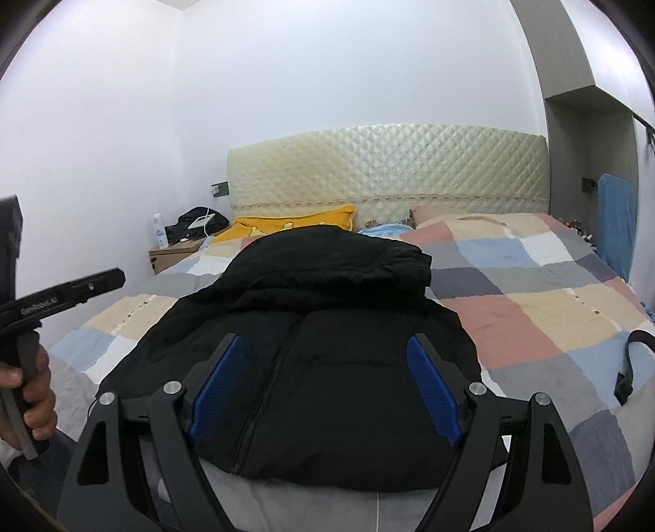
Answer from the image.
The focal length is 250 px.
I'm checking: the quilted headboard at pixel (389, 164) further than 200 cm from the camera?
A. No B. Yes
A. No
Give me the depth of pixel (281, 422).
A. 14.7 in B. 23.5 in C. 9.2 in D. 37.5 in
C. 9.2 in
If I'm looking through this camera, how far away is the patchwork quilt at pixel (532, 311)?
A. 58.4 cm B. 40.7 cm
B. 40.7 cm
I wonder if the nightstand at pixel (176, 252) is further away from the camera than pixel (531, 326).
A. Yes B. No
A. Yes
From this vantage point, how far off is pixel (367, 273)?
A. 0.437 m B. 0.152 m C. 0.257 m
A. 0.437 m
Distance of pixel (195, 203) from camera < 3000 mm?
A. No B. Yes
B. Yes
